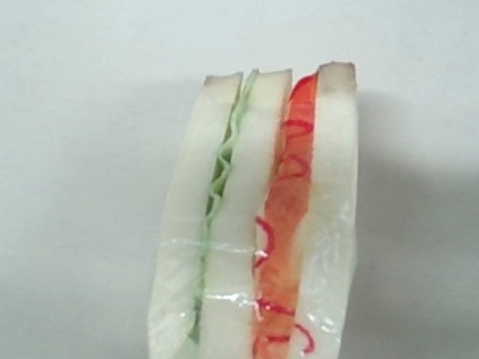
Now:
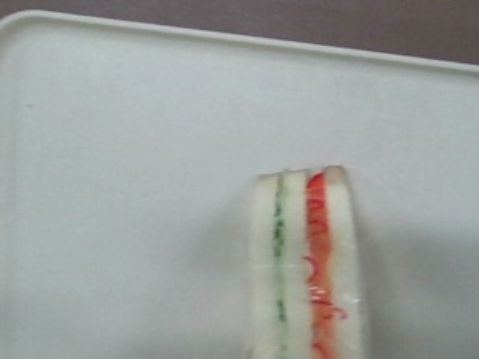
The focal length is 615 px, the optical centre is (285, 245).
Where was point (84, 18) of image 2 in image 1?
out of view
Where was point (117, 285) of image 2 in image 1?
[97, 271]
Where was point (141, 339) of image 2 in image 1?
[132, 343]
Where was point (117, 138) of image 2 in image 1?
[86, 63]
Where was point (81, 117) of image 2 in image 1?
[32, 33]
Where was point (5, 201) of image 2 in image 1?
out of view
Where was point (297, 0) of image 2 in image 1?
out of view
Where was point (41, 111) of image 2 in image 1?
out of view
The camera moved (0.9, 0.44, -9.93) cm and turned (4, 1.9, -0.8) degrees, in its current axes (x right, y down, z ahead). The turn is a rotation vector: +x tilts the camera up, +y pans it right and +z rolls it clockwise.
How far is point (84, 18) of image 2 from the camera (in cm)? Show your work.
Same point in image 1: out of view, so can't triangulate
Estimated depth ≈ 31.0 cm
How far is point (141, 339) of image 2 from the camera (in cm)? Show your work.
Same point in image 1: (132, 343)
Lens distortion: small
With the camera's turn undone = (132, 343) rotated by (-4, -1.9, 0.8) degrees = (106, 386)
Shift in y = 386 - 339 = 47 px
Pixels from centre = 386 - 245 = 141 px
Depth = (focal length * move down - pixels from centre * move ahead) / shift = (615 * 0.44 - 141 * (-9.93)) / 47 = (270.6 - (-1400.13)) / 47 = 1670.73 / 47 = 35.5 cm
